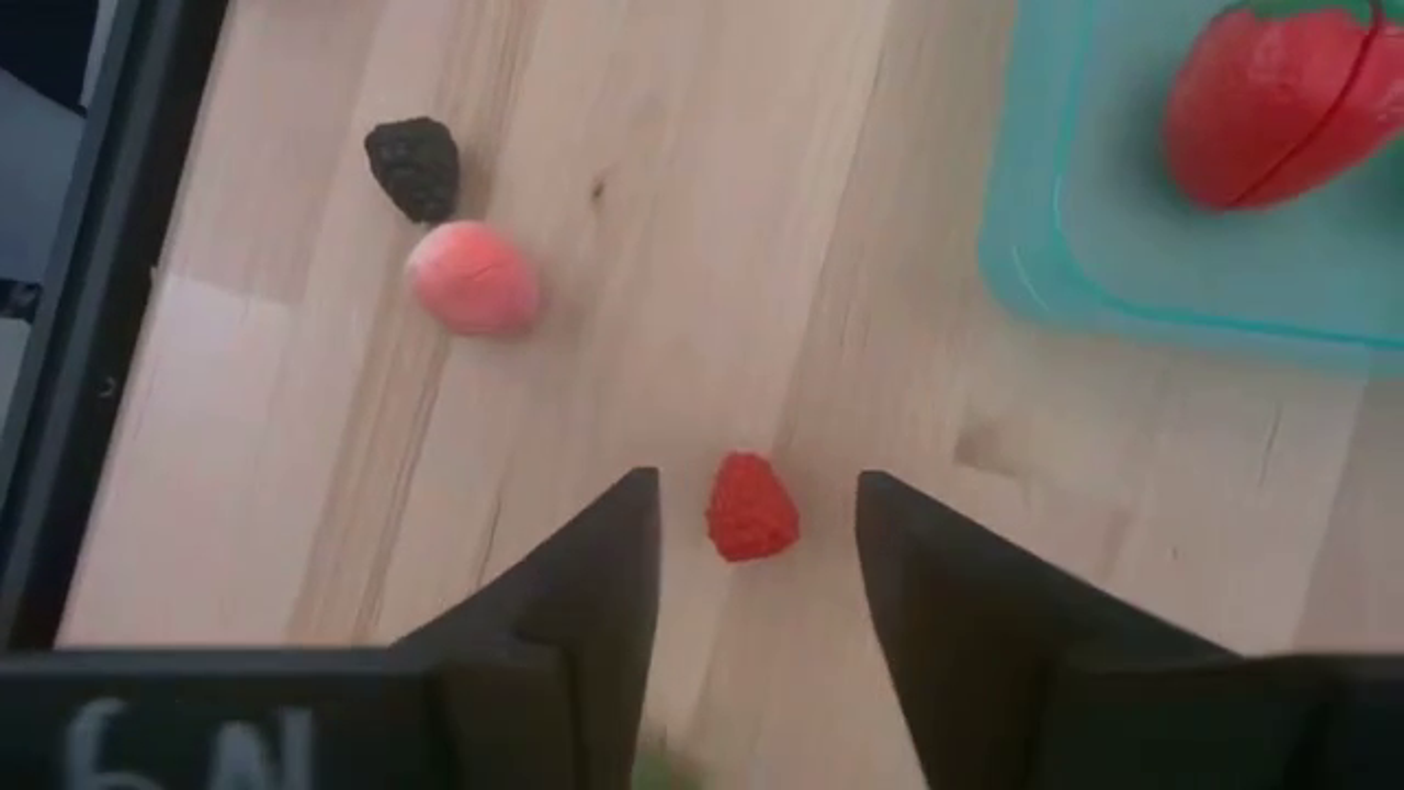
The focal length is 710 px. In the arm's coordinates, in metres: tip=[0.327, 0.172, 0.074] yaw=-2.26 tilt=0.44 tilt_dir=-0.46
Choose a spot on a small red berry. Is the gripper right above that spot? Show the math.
Small red berry: pixel (751, 508)
Where the gripper would land: (772, 482)
Error right in the image ~ -0.006 m
Error up in the image ~ -0.006 m
Image right, in the arm's axes = (cos(yaw), sin(yaw)) = (cos(-2.26), sin(-2.26)) = (-0.636, -0.772)
Image up, in the arm's axes = (-sin(yaw), cos(yaw)) = (0.772, -0.636)
Move = error right * image right + error up * image up = -0.006 * (-0.636, -0.772) + (-0.006) * (0.772, -0.636) = (-0.001, 0.008) m
Goal = tip + move = (0.327, 0.172) + (-0.001, 0.008) = (0.326, 0.180) m
Length of the move = sqrt((-0.001)**2 + 0.008**2) = 0.008 m
Lined up (within 0.02 m)? 0.008 < 0.02, so yes
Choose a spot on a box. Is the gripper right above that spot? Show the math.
Box: pixel (1029, 264)
Where the gripper would land: (772, 482)
Error right in the image ~ 0.067 m
Error up in the image ~ 0.057 m
Image right, in the arm's axes = (cos(yaw), sin(yaw)) = (cos(-2.26), sin(-2.26)) = (-0.636, -0.772)
Image up, in the arm's axes = (-sin(yaw), cos(yaw)) = (0.772, -0.636)
Move = error right * image right + error up * image up = 0.067 * (-0.636, -0.772) + 0.057 * (0.772, -0.636) = (0.001, -0.088) m
Goal = tip + move = (0.327, 0.172) + (0.001, -0.088) = (0.328, 0.084) m
Length of the move = sqrt(0.001**2 + (-0.088)**2) = 0.088 m
Lined up (within 0.02 m)? 0.088 >= 0.02, so no
